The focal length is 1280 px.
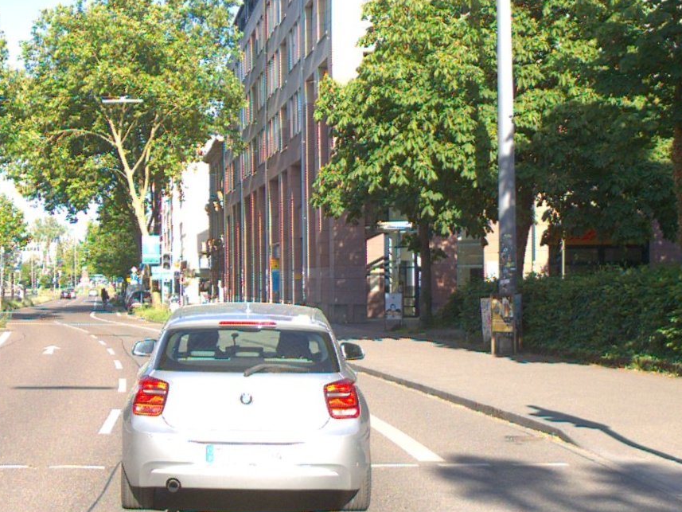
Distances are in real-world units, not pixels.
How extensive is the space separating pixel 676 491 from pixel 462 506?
201 cm

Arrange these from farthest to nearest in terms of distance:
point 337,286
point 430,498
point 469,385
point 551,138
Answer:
point 337,286
point 551,138
point 469,385
point 430,498

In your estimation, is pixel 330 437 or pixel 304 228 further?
pixel 304 228

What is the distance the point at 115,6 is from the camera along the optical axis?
74369mm

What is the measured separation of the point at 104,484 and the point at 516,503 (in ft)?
11.0

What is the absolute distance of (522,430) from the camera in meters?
15.0

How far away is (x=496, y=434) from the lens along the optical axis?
14.6m

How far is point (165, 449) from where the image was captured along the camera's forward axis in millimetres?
8161

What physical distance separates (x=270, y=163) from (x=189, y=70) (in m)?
6.90

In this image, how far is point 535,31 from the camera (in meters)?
30.8

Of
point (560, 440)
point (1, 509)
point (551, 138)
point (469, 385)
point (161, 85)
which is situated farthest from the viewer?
point (161, 85)

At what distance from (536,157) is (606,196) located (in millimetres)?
1865

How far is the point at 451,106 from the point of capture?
29919 mm

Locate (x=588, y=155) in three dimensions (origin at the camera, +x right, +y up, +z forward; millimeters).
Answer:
(5665, 2184, 29930)

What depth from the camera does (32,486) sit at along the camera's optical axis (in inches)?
404

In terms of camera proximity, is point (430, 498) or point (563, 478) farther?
point (563, 478)

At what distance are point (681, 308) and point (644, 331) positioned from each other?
120cm

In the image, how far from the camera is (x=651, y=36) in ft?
81.9

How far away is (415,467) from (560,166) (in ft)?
65.2

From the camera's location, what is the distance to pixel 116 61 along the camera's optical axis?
71.3 meters

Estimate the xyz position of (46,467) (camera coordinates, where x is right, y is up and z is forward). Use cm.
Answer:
(-264, -181, 1135)

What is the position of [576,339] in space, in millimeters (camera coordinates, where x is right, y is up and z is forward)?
(4663, -1585, 25893)

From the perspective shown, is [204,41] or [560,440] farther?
[204,41]
